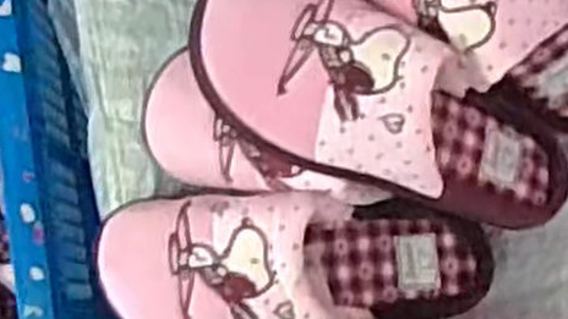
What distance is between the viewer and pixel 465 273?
24.12 inches

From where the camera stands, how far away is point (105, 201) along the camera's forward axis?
66.2 cm

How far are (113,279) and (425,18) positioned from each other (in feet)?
0.824

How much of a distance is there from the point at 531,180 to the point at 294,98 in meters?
0.161

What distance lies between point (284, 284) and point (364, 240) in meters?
0.069

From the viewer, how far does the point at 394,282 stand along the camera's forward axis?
0.612m

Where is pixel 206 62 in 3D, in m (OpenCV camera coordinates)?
(-0.044, -0.054, 0.547)

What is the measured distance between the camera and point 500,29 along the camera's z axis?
0.530m

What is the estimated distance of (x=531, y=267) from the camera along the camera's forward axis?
25.05 inches

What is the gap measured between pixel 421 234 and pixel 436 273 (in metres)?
0.026

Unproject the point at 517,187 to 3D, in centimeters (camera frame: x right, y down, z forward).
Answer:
(14.0, 1.7, 59.0)

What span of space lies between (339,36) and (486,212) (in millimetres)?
139

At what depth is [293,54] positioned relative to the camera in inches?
21.28

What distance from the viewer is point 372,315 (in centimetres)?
61.0

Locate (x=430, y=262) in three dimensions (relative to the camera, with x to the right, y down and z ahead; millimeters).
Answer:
(92, 65, 615)

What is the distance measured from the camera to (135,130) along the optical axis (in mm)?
653

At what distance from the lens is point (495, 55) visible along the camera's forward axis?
53.4 cm

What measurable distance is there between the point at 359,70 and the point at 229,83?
0.073m
